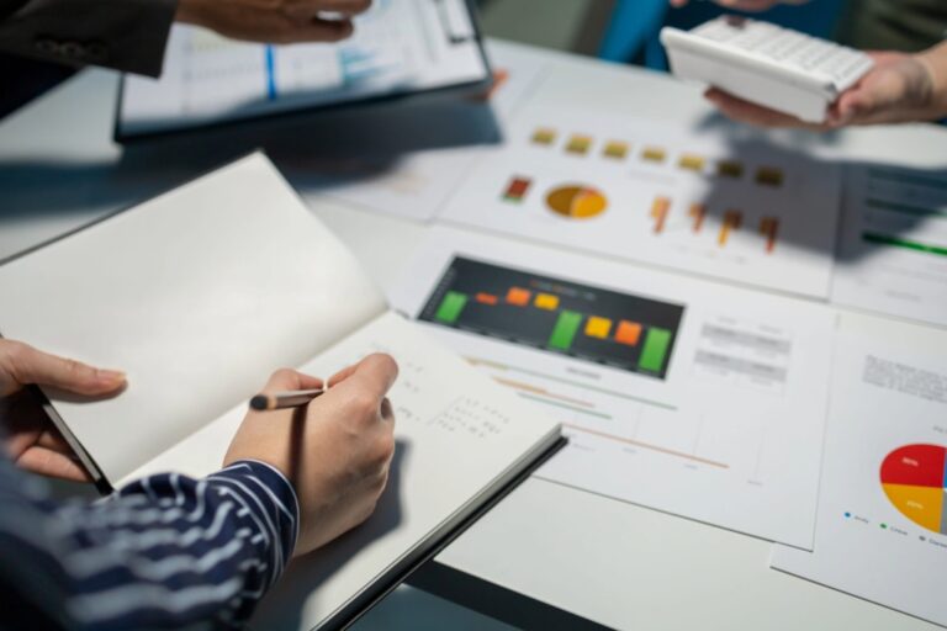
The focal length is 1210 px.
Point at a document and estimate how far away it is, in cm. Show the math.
Location: (644, 376)
Edge pixels: (414, 261), (818, 461)
Apparent span = √((818 − 414)² + (461 − 261)²) = 451 px
True span ≈ 30.0 cm
Depth = focal length × true span / apparent span = 1210 × 30.0 / 451 = 80.5 cm
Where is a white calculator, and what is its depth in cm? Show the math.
Location: (765, 63)
Edge pixels: (661, 41), (856, 80)
Apparent span = √((856 − 661)² + (80 − 41)²) = 199 px
True span ≈ 14.4 cm
Depth = focal length × true span / apparent span = 1210 × 14.4 / 199 = 87.6 cm
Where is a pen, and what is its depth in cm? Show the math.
Location: (284, 399)
Edge pixels: (250, 404), (324, 391)
Apparent span = √((324 − 250)² + (404 − 391)²) = 75 px
True span ≈ 4.1 cm
Depth = focal length × true span / apparent span = 1210 × 4.1 / 75 = 66.1 cm
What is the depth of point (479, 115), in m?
1.038
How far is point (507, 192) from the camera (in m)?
0.948
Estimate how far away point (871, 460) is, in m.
0.749
